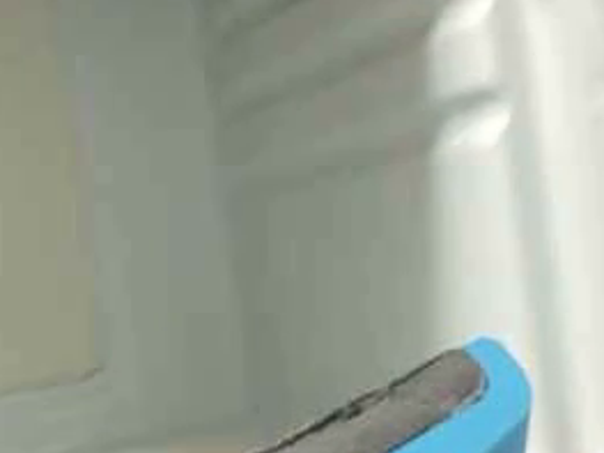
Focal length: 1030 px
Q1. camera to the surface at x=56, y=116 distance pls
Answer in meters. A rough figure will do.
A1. 0.51 m

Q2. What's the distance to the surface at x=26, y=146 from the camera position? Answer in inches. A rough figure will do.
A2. 20 in

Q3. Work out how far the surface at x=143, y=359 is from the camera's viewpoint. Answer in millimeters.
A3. 530 mm

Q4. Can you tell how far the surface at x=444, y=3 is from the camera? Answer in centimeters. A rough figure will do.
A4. 37 cm

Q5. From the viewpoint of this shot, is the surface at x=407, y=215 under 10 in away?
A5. no

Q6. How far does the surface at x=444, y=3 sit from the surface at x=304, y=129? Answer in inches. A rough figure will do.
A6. 5 in

